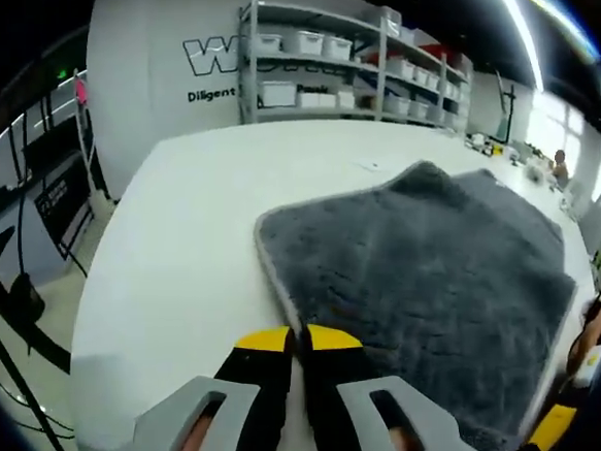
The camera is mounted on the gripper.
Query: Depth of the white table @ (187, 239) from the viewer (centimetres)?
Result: 21.1
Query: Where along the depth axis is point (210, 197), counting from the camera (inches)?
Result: 11.3
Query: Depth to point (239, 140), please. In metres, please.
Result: 0.563
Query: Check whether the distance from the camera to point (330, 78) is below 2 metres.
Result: nope
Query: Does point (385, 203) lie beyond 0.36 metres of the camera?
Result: nope
